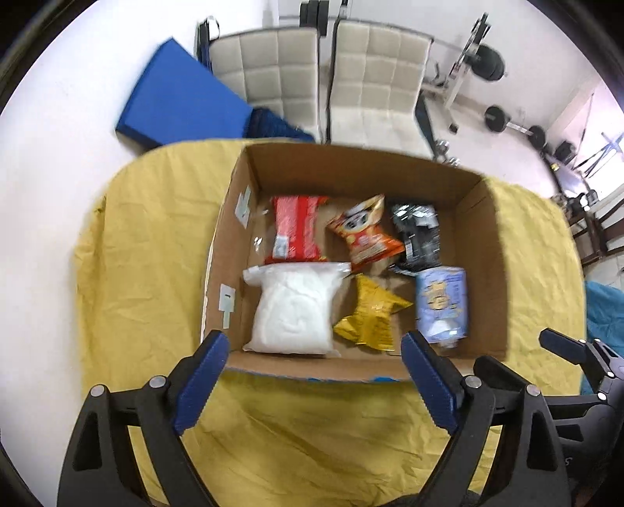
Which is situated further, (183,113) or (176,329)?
(183,113)

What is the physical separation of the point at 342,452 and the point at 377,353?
0.152 m

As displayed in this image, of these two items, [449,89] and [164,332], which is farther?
[449,89]

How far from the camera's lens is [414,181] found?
0.977ft

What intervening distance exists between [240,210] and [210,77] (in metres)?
0.536

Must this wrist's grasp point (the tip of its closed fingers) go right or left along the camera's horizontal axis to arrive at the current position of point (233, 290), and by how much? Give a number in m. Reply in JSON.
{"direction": "left", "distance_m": 0.095}

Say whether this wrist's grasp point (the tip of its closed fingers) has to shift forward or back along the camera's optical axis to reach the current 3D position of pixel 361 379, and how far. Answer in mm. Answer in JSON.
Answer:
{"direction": "forward", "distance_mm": 57}

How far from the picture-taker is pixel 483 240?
0.855 ft

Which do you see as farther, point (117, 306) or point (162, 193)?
point (162, 193)

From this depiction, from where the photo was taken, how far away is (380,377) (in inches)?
7.38

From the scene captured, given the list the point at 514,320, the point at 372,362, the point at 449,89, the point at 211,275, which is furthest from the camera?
the point at 449,89

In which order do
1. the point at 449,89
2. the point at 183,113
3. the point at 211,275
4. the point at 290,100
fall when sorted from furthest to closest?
the point at 449,89 → the point at 290,100 → the point at 183,113 → the point at 211,275

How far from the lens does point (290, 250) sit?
29.6 centimetres

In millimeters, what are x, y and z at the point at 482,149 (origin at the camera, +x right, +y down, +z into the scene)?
(1378, -939, 1415)

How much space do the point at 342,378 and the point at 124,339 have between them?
322 mm

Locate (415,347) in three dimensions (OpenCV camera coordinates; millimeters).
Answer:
(48, 38, 99)

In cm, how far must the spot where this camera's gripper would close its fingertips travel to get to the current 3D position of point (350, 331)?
16.3

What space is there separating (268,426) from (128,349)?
0.768ft

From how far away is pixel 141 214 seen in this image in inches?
12.49

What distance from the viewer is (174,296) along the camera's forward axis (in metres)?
0.292

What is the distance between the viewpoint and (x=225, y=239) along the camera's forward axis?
0.818 feet

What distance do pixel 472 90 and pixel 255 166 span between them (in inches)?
96.82

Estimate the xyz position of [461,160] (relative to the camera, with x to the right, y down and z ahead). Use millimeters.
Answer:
(1049, -733, 1339)

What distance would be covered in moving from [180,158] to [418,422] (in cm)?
59.4

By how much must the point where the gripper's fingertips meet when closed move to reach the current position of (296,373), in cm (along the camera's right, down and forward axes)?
(-1.5, 6.5, 7.2)

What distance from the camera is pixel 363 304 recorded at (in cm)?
27.3

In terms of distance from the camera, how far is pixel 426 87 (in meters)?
1.452
